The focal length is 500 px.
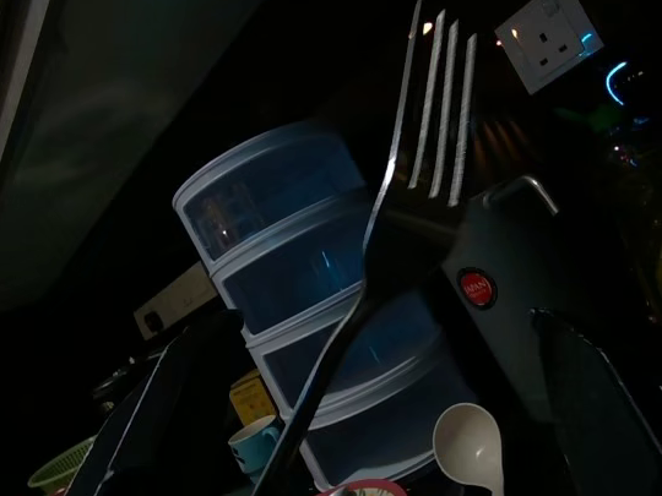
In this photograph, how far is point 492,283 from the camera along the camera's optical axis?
468 mm

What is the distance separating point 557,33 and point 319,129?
0.269m

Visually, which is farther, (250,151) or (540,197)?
(250,151)

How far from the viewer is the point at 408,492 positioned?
493 millimetres

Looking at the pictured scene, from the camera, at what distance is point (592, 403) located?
81 millimetres

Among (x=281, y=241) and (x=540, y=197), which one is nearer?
(x=540, y=197)

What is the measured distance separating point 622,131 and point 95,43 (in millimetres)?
574

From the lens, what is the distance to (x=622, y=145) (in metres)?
0.415

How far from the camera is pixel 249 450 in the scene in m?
0.735

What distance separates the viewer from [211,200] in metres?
0.569

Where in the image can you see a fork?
[413, 150]

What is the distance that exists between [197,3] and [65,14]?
0.525 feet

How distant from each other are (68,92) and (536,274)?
61.3cm

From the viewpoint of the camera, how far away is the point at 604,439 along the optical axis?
0.076 metres

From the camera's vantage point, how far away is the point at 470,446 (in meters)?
0.459

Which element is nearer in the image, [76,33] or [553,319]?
[553,319]

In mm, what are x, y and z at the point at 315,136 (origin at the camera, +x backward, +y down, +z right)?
(-577, -131, -18)

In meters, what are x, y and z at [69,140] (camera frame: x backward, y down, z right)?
(-0.766, -0.166, -0.401)
